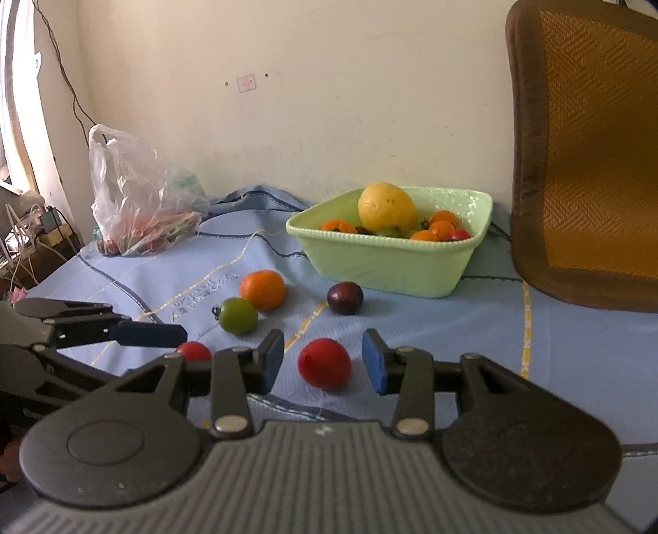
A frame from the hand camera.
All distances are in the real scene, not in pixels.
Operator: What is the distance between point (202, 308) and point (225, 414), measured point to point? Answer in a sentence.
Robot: The segment joining point (202, 308) and point (225, 414) has a length of 22.3 centimeters.
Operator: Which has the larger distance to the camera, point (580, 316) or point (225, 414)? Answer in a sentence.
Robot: When point (580, 316) and point (225, 414) are compared by camera distance, the farther is point (580, 316).
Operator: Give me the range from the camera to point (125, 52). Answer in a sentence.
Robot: The estimated depth of point (125, 52) from the camera is 41.9 centimeters.
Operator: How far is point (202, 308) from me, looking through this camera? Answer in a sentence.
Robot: In camera coordinates, point (202, 308) has a depth of 26.5 centimeters.
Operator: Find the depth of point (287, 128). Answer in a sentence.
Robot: From the lens, point (287, 128) is about 38.5 centimeters away.
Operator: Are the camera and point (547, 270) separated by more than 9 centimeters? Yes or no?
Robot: yes
